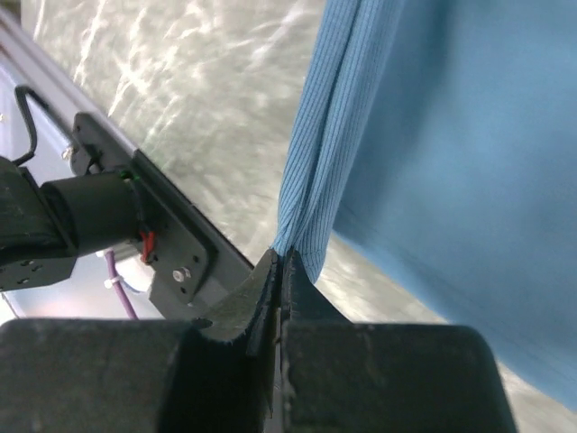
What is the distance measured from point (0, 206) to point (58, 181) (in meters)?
0.06

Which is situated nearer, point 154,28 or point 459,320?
point 459,320

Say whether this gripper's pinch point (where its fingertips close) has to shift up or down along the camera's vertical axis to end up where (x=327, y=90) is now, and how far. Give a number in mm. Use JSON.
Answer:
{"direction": "up", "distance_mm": 67}

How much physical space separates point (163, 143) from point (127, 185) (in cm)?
4.8

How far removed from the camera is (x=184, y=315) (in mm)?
321

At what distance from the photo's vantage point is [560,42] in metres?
0.13

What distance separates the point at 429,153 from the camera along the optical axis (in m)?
0.16

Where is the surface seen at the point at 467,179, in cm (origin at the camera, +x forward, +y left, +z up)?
(15.3, -7.5, 1.6)

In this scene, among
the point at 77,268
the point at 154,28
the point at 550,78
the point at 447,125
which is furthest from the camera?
the point at 77,268

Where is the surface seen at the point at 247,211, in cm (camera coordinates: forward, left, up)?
(24.5, 3.3, 0.2)

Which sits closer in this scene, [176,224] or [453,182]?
[453,182]

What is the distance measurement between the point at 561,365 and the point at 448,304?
0.05 meters

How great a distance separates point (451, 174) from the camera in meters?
0.16

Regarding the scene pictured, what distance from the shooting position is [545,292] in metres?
0.15

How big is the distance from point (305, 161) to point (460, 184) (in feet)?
0.23

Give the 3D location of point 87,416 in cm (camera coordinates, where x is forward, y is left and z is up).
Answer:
(2.9, 1.7, -1.7)

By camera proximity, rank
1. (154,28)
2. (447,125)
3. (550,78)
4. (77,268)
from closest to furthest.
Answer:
(550,78), (447,125), (154,28), (77,268)

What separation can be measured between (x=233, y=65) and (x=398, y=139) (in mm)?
116

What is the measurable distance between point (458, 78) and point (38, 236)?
0.26 metres

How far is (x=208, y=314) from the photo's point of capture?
0.08m

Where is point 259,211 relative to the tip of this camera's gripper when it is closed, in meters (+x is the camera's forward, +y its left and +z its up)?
(0.089, 0.019, 0.021)

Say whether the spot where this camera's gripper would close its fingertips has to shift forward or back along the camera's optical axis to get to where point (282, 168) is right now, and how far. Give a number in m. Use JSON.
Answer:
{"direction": "forward", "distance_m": 0.068}

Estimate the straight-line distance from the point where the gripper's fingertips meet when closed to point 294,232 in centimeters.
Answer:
1.2

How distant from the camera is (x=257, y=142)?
0.22 meters

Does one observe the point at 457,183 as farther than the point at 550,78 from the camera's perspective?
Yes

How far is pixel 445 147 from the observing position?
0.15 meters

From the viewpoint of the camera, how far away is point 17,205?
0.22 metres
